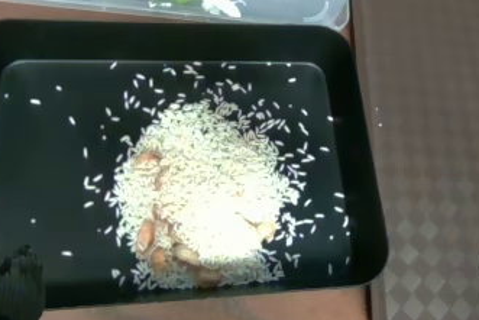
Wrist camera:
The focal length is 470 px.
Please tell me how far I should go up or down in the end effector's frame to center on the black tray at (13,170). 110 mm down
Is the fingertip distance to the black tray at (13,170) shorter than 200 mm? no
